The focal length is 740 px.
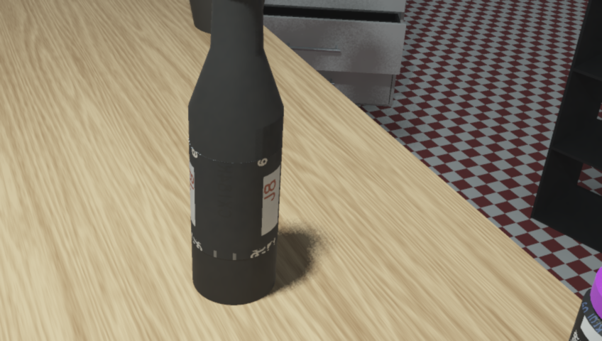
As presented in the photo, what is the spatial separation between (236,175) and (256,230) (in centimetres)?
4.6

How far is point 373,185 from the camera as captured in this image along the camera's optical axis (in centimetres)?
65.1

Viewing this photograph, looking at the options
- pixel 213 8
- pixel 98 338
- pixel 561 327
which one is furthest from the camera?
pixel 561 327

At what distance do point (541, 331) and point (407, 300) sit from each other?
0.092 m

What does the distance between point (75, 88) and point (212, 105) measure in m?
0.391

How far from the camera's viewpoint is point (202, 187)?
46.8cm

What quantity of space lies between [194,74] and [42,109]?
172 mm

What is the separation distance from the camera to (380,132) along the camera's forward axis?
73.5cm

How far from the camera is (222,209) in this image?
469mm

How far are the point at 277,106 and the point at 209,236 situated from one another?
0.099 m

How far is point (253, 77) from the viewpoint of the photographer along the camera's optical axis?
17.12 inches

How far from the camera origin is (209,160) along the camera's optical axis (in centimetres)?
45.4

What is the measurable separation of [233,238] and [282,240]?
0.101 m

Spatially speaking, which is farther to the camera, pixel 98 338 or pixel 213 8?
pixel 98 338

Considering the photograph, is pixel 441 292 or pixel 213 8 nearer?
pixel 213 8

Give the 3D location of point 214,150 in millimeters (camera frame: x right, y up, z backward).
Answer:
(-53, 12, -448)

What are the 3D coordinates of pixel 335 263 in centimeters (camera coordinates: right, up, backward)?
(2.6, -7.0, -55.6)

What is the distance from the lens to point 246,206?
46.9 centimetres

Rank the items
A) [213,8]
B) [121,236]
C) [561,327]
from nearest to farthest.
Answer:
[213,8]
[561,327]
[121,236]

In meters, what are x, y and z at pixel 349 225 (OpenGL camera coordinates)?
(0.039, -0.044, -0.598)

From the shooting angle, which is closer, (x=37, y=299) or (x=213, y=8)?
(x=213, y=8)

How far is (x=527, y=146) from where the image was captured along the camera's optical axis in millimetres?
2181

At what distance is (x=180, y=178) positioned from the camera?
2.110ft
